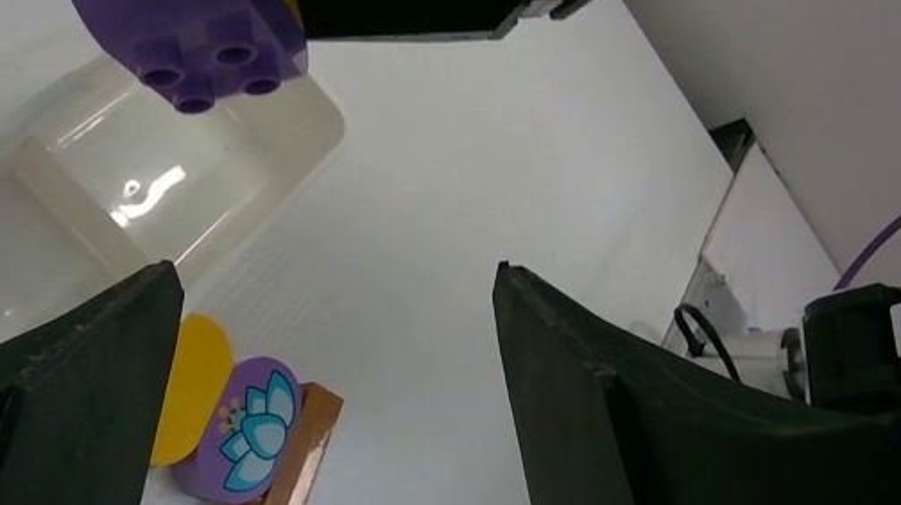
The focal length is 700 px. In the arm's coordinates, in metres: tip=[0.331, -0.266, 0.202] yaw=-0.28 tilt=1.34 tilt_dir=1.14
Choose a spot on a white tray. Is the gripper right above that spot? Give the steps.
White tray: pixel (117, 183)
Spot straight below the gripper: (94, 396)
Gap right in the picture ≈ -0.006 m, ignoring height (the point only appears right of the landing spot because of the viewpoint)
Gap up in the picture ≈ 0.095 m
Picture right, in the arm's axes = (cos(yaw), sin(yaw)) = (cos(-0.28), sin(-0.28)) = (0.961, -0.276)
Picture up, in the arm's axes = (-sin(yaw), cos(yaw)) = (0.276, 0.961)
Move = gap right × picture right + gap up × picture up = -0.006 × (0.961, -0.276) + 0.095 × (0.276, 0.961) = (0.020, 0.093) m
Target = tip + move = (0.331, -0.266) + (0.020, 0.093) = (0.351, -0.173) m
Length of the move = √(0.020² + 0.093²) = 0.095 m
Lined up (within 0.02 m)? 0.095 ≥ 0.02, so no
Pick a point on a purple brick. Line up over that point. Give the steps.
Purple brick: pixel (201, 42)
Spot straight below the gripper: (94, 396)
Gap right in the picture ≈ -0.038 m, ignoring height (the point only appears right of the landing spot because of the viewpoint)
Gap up in the picture ≈ 0.040 m
Picture right, in the arm's axes = (cos(yaw), sin(yaw)) = (cos(-0.28), sin(-0.28)) = (0.961, -0.276)
Picture up, in the arm's axes = (-sin(yaw), cos(yaw)) = (0.276, 0.961)
Move = gap right × picture right + gap up × picture up = -0.038 × (0.961, -0.276) + 0.040 × (0.276, 0.961) = (-0.025, 0.049) m
Target = tip + move = (0.331, -0.266) + (-0.025, 0.049) = (0.306, -0.217) m
Length of the move = √((-0.025)² + 0.049²) = 0.055 m
Lined up already (within 0.02 m)? 0.055 ≥ 0.02, so no
